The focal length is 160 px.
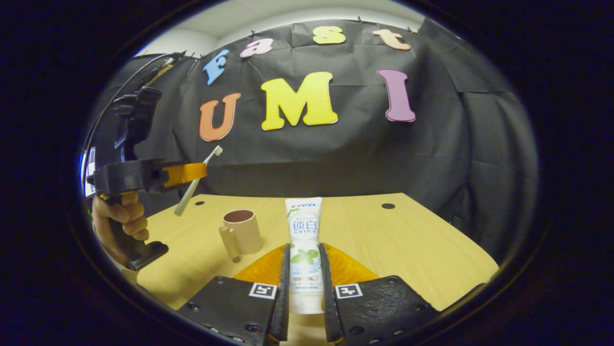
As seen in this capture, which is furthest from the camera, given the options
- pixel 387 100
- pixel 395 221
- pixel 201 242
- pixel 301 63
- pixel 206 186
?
pixel 206 186

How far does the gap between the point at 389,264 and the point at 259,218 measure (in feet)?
1.379

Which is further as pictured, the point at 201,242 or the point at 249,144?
the point at 249,144

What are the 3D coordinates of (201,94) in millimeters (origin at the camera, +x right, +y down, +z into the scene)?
(-766, -664, 737)

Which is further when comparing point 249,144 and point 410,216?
point 249,144

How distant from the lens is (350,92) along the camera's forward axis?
571mm

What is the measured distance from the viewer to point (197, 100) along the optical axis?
741 mm

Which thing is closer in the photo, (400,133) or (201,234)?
(201,234)

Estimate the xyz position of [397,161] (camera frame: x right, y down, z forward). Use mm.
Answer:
(388, -75, 584)

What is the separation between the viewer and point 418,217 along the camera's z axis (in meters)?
0.383

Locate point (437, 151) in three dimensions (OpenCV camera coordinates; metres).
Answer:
(0.595, -0.135, 0.509)

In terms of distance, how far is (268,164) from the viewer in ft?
2.231

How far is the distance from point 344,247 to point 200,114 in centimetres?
110.4

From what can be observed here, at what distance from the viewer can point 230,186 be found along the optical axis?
0.736m

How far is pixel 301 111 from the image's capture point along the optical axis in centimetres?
63.9

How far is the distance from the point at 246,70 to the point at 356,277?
1076 millimetres

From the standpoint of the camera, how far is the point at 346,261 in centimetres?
9.6

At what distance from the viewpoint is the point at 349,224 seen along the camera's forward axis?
41.5 cm

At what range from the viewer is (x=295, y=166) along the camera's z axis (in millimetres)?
672

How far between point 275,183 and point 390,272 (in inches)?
23.87

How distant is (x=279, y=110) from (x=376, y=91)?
0.459 metres

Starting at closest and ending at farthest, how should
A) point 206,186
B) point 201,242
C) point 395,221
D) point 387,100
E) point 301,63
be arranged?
point 201,242 < point 395,221 < point 387,100 < point 301,63 < point 206,186

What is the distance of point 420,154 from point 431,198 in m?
0.249
